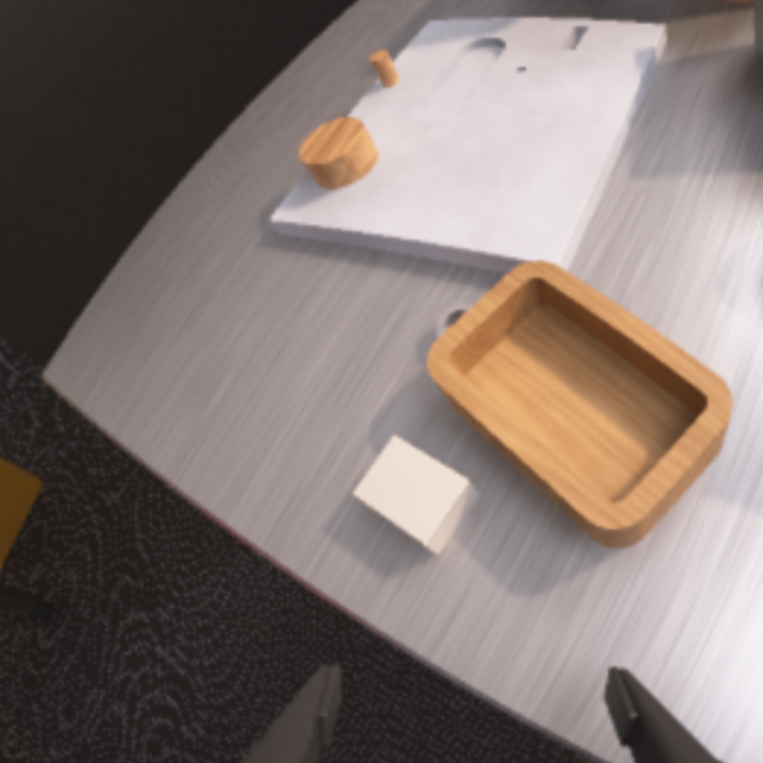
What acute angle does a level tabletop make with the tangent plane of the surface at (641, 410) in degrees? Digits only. 0
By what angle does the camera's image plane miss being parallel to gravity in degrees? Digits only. 52
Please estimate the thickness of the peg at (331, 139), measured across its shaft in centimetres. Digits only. 3.3
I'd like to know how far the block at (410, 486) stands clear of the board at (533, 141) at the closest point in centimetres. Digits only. 7.8
